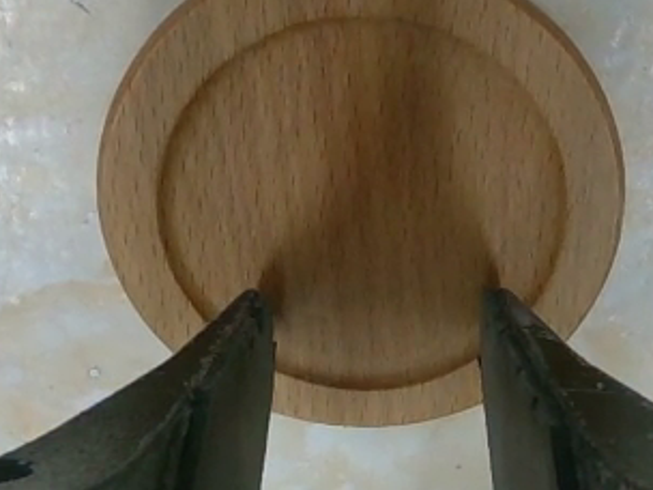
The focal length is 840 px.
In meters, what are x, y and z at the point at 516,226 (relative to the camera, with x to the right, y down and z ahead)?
(0.033, -0.003, 0.142)

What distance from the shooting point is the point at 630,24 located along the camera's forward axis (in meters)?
0.131

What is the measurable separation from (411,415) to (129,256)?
2.37 inches

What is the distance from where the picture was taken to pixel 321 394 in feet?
0.525

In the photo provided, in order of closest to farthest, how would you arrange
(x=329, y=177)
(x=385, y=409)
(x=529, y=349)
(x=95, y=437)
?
(x=95, y=437), (x=529, y=349), (x=329, y=177), (x=385, y=409)

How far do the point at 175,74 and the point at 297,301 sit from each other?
0.045 m

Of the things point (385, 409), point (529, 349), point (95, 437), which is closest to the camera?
point (95, 437)

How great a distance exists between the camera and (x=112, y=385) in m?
0.172

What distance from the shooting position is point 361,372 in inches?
6.20

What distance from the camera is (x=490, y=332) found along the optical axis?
139 millimetres

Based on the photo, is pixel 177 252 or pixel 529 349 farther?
pixel 177 252

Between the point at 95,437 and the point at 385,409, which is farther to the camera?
the point at 385,409

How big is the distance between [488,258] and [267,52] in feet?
0.169

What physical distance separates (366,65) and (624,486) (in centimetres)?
8.2

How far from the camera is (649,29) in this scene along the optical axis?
0.131 metres

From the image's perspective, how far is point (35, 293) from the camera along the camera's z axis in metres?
0.163

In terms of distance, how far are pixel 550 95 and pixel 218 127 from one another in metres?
0.054

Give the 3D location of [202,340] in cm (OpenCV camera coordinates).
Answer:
(-1.7, 1.3, 12.1)

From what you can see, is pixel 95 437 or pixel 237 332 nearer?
pixel 95 437

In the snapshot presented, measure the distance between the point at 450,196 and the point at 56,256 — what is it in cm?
7.4

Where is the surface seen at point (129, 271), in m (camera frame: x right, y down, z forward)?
(-0.035, 0.005, 0.152)

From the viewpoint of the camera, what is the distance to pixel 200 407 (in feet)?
0.315

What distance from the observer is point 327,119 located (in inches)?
5.34
